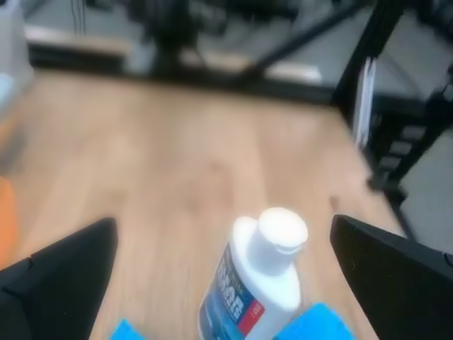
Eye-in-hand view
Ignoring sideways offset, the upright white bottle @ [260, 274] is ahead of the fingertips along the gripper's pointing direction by 4.7 centimetres.
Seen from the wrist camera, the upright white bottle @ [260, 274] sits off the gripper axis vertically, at 5.8 centimetres down.
